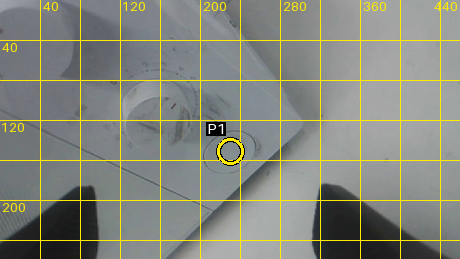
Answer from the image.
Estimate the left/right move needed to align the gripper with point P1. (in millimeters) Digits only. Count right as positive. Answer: 20
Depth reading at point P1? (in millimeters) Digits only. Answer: 261
